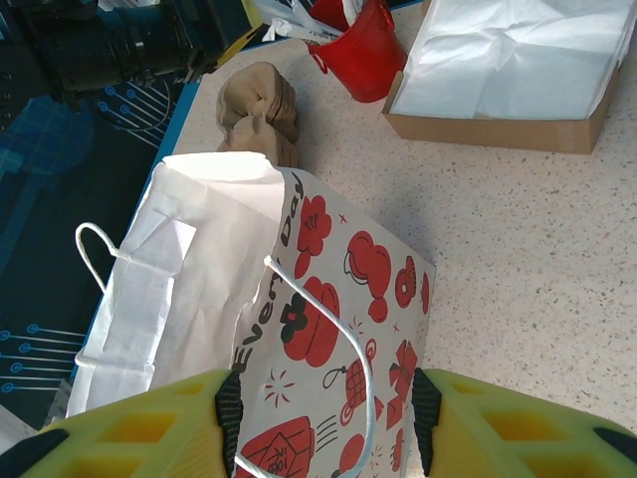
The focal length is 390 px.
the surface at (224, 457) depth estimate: 8 centimeters.
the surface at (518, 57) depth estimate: 39 centimeters.
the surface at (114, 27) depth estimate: 30 centimeters.
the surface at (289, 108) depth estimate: 55 centimeters.
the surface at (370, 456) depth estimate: 30 centimeters.
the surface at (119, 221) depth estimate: 83 centimeters.
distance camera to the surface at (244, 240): 34 centimeters.
